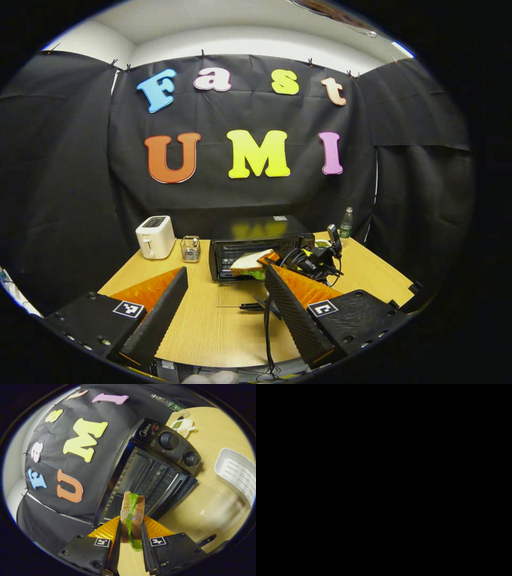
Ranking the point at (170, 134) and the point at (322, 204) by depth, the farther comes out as the point at (322, 204).
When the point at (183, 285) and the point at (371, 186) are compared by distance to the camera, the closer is the point at (183, 285).
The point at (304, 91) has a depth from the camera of 0.854 m.
